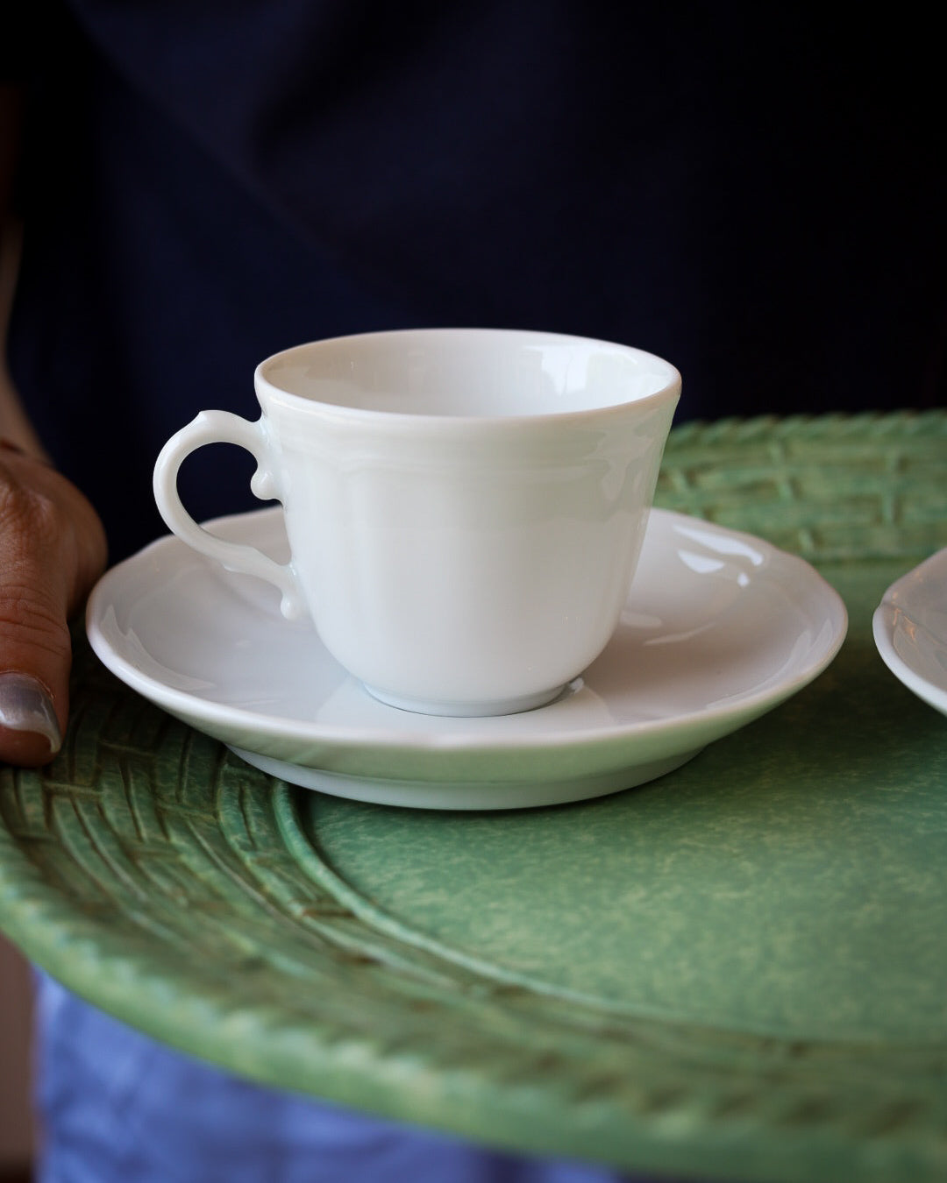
Q1. In the actual world, point (904, 717) is how far from the saucer rim at pixel (459, 736)?
[A] 0.051 m [B] 0.112 m
A1. [B]

Q2. From the camera, how far is the saucer rim at pixel (459, 736)?
[A] 0.308 m [B] 0.207 m
A2. [A]

Q3. Tell which is farther away: the saucer foot ring or point (516, 344).
[A] point (516, 344) [B] the saucer foot ring
A3. [A]

Q4. Estimate the distance between the camera and the white porcelain teacup.
[A] 0.502 m [B] 0.332 m [C] 0.219 m
A4. [B]

Q5. Range to the cup foot?
[A] 0.605 m [B] 0.357 m
A5. [B]

Q6. How far into the scene is point (373, 813), counting from the camera?
[A] 0.194 m [B] 0.337 m [C] 0.586 m [D] 1.018 m
A6. [B]

Q7. What's the camera's distance to point (644, 678)?
[A] 0.803 m [B] 1.722 m [C] 0.375 m [D] 3.691 m
A7. [C]

